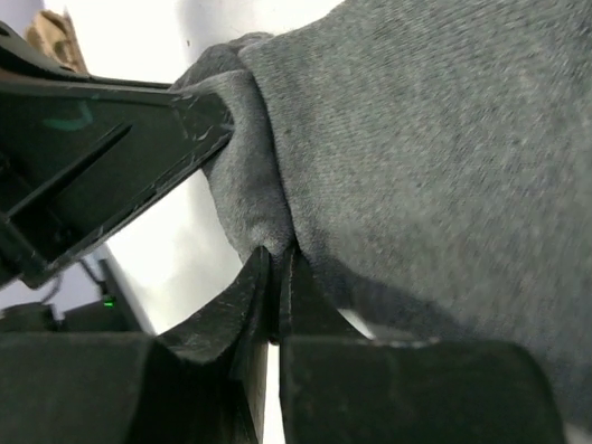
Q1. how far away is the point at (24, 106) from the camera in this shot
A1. 14.2 centimeters

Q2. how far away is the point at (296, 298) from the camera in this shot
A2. 9.8 centimeters

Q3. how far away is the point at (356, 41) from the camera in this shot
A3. 10.5 centimeters

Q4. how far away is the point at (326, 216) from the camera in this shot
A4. 12.8 centimeters

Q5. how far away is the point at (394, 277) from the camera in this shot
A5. 11.2 centimeters

